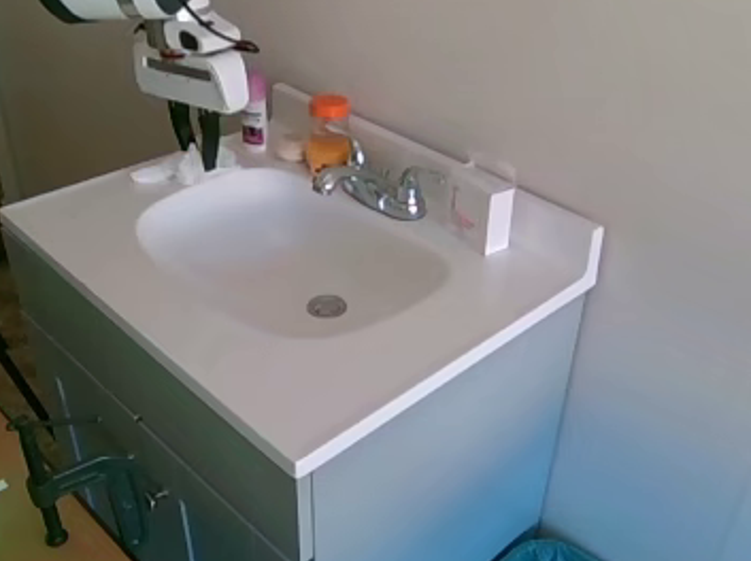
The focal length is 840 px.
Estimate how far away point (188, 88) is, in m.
1.108
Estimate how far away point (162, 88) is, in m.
1.147
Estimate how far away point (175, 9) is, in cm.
97.7
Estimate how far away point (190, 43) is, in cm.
104.2
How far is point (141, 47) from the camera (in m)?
1.141
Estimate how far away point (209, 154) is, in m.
1.154
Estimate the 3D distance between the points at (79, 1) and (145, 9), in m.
0.076
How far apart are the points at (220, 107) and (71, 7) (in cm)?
20.8
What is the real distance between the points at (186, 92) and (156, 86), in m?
0.067
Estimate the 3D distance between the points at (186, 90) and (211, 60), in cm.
8.7
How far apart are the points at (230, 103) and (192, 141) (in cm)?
14.8
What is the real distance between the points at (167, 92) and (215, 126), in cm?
8.3
